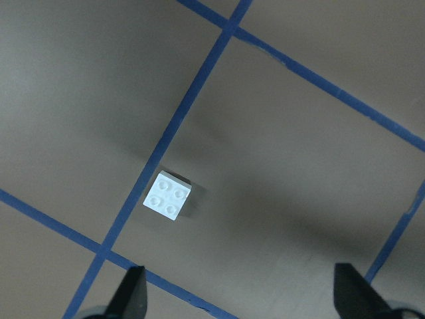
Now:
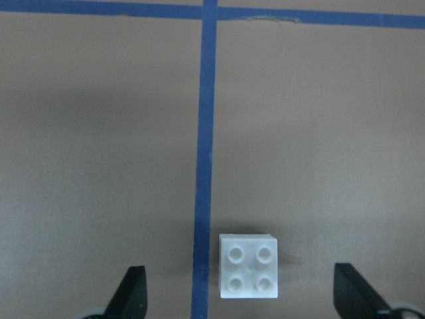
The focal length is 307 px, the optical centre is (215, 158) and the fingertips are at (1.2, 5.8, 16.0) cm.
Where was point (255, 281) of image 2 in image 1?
[165, 205]
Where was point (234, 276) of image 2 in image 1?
[155, 196]
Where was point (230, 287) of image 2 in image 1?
[150, 201]
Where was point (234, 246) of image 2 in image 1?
[163, 181]
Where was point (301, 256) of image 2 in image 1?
[201, 206]
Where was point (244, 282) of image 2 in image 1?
[159, 202]
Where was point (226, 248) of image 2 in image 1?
[159, 179]
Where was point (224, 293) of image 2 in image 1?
[145, 202]
